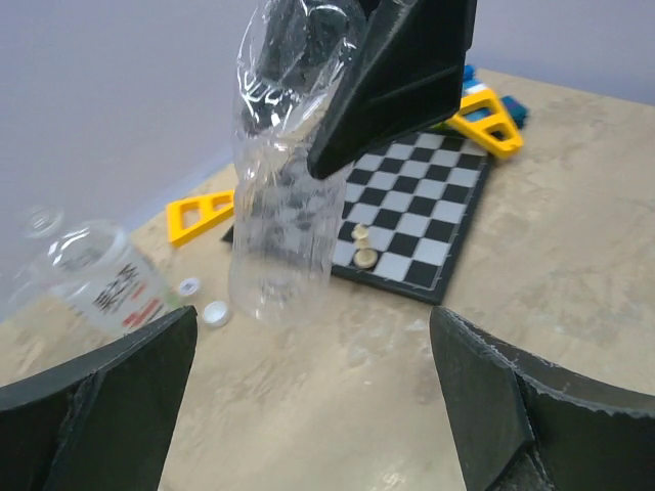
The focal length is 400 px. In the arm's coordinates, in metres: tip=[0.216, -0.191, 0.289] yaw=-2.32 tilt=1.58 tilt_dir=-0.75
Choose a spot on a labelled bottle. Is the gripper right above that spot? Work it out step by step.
Labelled bottle: pixel (97, 281)
Where the gripper would land: (386, 484)
Gap right in the picture ~ -0.236 m
Gap up in the picture ~ 0.144 m
Picture right, in the arm's axes = (cos(yaw), sin(yaw)) = (cos(-2.32), sin(-2.32)) = (-0.681, -0.732)
Picture up, in the arm's axes = (-sin(yaw), cos(yaw)) = (0.732, -0.681)
Move = gap right * picture right + gap up * picture up = -0.236 * (-0.681, -0.732) + 0.144 * (0.732, -0.681) = (0.266, 0.075) m
Target = tip + move = (0.216, -0.191) + (0.266, 0.075) = (0.482, -0.116) m
Distance to move = sqrt(0.266**2 + 0.075**2) = 0.276 m
Lined up (within 0.02 m)? 0.276 >= 0.02, so no
